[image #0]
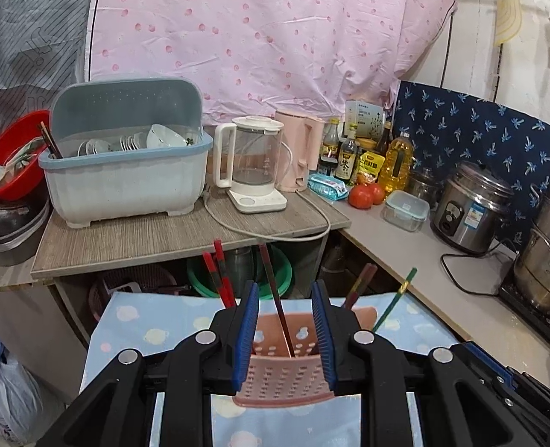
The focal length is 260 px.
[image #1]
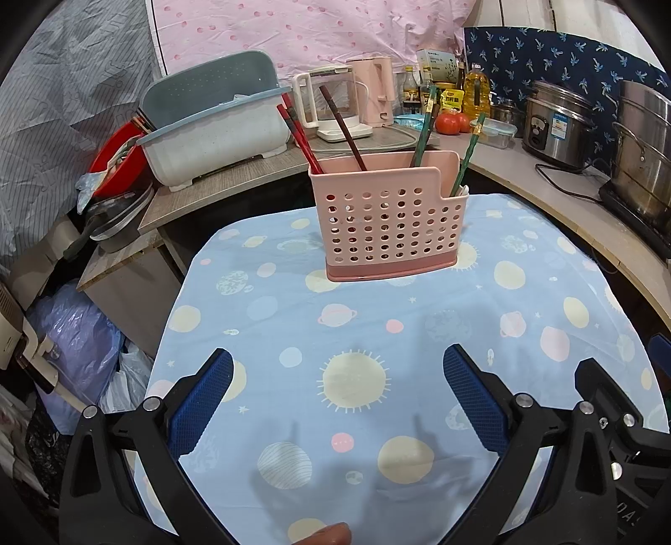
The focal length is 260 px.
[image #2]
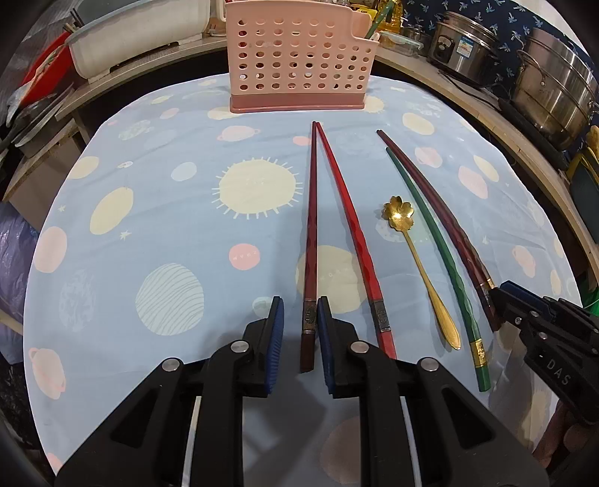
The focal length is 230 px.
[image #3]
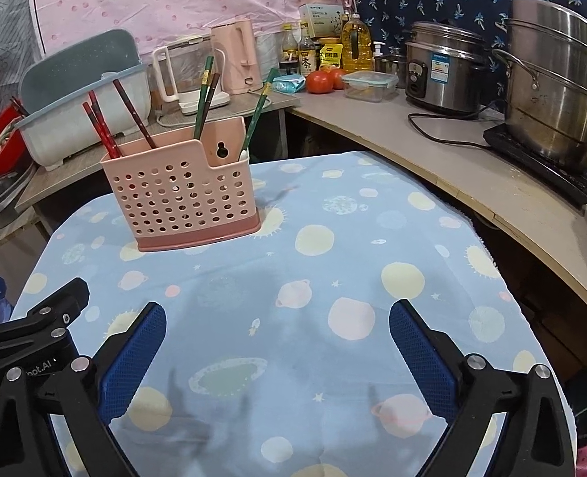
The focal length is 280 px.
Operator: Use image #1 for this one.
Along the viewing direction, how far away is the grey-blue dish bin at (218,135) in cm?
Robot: 50.0cm.
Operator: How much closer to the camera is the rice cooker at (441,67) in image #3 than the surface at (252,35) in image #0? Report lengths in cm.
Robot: 12.5cm.
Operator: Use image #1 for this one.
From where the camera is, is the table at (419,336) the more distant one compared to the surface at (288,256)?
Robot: No.
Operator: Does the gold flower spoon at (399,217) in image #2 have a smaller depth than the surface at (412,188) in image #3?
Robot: Yes.
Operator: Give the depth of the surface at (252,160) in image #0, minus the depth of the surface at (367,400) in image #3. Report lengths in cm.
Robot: 46.4cm.
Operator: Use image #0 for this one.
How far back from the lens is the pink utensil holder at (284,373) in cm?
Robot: 26.5cm.
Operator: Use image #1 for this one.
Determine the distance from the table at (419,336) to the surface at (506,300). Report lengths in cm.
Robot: 13.1cm.
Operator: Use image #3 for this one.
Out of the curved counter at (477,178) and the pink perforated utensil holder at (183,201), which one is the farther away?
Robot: The curved counter.
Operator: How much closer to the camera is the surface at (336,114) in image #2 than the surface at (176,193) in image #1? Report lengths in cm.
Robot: 29.3cm.
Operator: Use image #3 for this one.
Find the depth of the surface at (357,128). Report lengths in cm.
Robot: 55.8cm.
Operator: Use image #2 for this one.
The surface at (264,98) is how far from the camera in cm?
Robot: 23.8cm.
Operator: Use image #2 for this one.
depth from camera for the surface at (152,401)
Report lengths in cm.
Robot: 4.8cm.
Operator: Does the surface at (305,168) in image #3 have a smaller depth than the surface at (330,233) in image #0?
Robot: Yes.
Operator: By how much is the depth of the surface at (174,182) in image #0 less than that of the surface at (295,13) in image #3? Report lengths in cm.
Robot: 34.6cm.
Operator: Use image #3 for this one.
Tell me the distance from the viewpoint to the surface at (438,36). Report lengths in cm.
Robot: 49.9cm.
